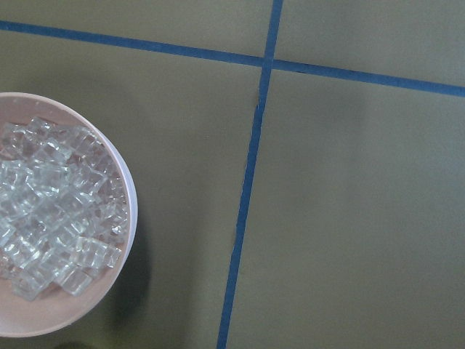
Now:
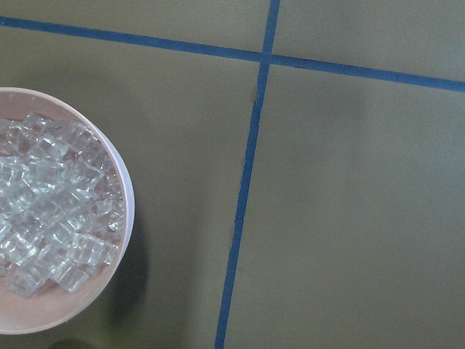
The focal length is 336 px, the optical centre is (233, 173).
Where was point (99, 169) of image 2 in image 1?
[103, 172]
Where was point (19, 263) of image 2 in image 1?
[22, 266]
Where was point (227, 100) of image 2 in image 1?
[229, 105]
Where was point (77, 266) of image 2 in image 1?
[80, 269]
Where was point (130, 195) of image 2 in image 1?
[133, 199]
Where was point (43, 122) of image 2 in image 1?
[48, 126]
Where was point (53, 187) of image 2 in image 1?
[57, 191]
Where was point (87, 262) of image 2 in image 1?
[90, 265]
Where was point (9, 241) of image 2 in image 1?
[12, 244]
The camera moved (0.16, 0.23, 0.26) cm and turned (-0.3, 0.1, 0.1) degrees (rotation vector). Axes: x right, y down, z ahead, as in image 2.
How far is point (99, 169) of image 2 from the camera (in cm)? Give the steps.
Match in image 1: (103, 172)
Lens distortion: small
With the camera's turn undone = (103, 172) rotated by (0.3, -0.1, -0.1) degrees = (102, 170)
Parallax in x = 102 − 99 = 3 px, too small to triangulate
Depth by eye ≈ 31.0 cm
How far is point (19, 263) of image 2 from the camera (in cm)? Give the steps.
Match in image 1: (22, 266)
Lens distortion: small
With the camera's turn undone = (22, 266) rotated by (0.3, -0.1, -0.1) degrees = (22, 265)
Parallax in x = 22 − 19 = 3 px, too small to triangulate
Depth by eye ≈ 31.2 cm
